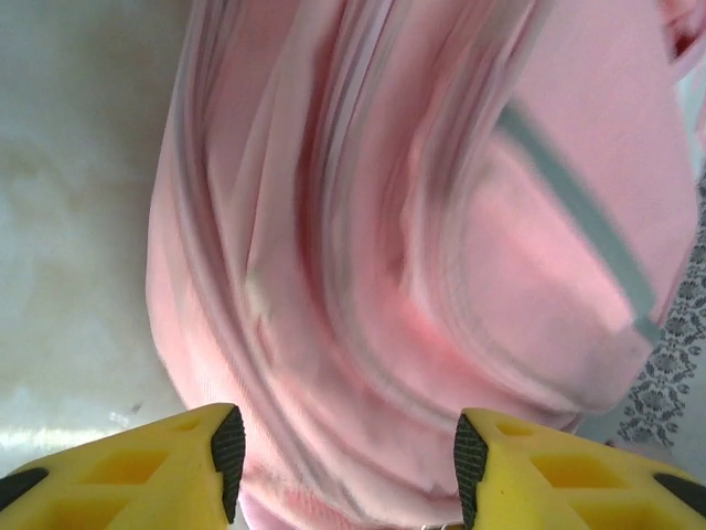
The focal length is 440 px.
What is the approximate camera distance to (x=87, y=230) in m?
0.168

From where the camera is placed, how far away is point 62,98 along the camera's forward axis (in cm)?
15.5

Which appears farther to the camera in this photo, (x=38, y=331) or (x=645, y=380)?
(x=645, y=380)

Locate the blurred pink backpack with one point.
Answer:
[419,243]

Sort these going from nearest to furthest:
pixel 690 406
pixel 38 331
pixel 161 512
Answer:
pixel 161 512, pixel 38 331, pixel 690 406

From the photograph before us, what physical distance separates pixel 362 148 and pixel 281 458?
105mm

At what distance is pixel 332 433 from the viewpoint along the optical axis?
0.474 feet

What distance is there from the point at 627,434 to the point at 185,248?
0.774 m

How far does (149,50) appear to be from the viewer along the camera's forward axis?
0.170 m

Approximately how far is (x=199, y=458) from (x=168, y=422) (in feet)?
0.048

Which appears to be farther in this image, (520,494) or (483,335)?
(483,335)

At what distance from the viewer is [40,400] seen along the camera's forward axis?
0.552ft

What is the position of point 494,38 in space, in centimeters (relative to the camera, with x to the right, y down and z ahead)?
(4.2, -6.5, 12.1)

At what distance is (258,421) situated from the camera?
0.141m

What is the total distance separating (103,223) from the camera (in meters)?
0.172

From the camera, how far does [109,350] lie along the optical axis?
0.599 feet

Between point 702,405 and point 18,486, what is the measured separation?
812 mm

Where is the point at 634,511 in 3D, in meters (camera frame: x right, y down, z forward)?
(0.040, 0.033, 0.059)
